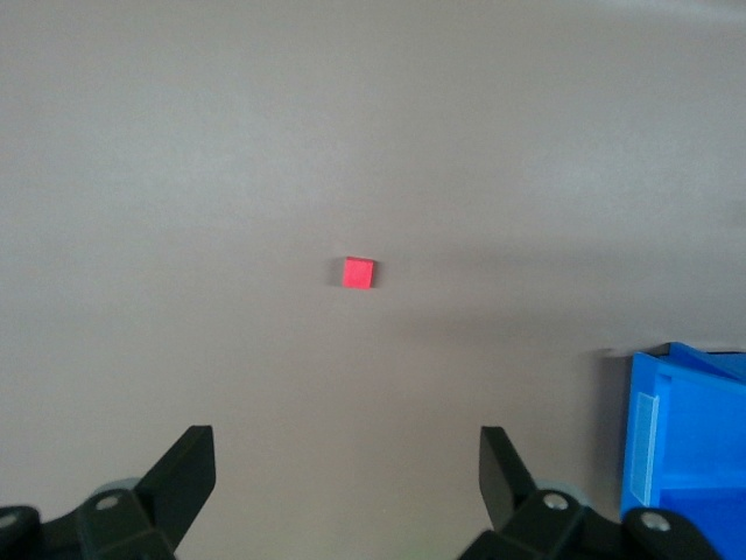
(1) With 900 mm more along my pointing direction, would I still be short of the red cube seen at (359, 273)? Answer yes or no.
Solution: no
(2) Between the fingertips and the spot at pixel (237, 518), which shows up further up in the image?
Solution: the fingertips
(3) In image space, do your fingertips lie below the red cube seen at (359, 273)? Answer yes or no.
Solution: yes
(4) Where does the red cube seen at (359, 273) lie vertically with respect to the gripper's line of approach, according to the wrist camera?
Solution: up by 41 mm
